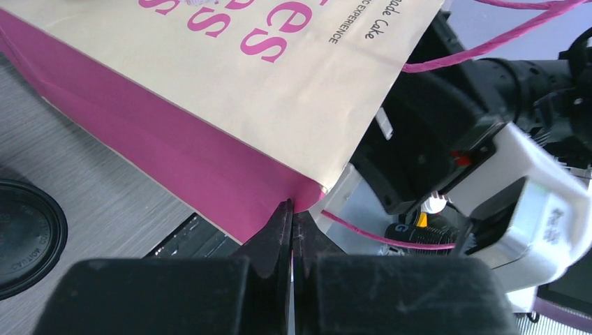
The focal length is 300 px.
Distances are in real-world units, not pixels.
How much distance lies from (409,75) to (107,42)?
0.151m

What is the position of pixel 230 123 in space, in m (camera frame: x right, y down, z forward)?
(-0.027, -0.019, 0.123)

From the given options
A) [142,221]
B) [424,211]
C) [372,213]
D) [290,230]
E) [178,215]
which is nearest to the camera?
[290,230]

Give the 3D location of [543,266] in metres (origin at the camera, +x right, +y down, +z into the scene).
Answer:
(0.098, 0.038, 0.118)

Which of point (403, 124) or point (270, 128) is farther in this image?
point (403, 124)

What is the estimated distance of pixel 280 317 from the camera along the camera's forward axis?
0.204ft

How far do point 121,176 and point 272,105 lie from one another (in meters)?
0.272

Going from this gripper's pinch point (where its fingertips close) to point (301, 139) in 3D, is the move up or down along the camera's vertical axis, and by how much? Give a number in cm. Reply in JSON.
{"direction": "up", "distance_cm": 3.0}

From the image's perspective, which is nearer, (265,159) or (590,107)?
(265,159)

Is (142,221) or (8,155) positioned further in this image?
(142,221)

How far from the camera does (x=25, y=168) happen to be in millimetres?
267

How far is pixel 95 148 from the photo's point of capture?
0.304 metres

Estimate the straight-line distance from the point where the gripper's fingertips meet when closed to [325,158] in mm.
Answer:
42

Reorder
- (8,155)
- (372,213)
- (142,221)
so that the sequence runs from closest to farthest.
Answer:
(8,155)
(142,221)
(372,213)

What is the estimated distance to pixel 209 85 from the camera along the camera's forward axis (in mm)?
130

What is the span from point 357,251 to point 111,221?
1.810 feet

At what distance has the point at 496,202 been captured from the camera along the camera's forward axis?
0.150 meters

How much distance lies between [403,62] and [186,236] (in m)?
0.349

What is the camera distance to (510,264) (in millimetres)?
123

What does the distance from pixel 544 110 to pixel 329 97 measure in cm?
14.0

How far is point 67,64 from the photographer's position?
16.7 centimetres

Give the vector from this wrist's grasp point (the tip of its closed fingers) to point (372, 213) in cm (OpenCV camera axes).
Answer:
(19.4, 9.2, 60.4)

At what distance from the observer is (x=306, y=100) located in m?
0.125

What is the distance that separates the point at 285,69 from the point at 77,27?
117mm

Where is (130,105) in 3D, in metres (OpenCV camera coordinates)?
(-0.084, -0.033, 0.153)

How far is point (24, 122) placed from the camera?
262mm

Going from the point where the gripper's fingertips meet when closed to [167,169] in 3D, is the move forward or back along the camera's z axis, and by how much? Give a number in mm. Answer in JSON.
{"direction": "forward", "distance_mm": 29}
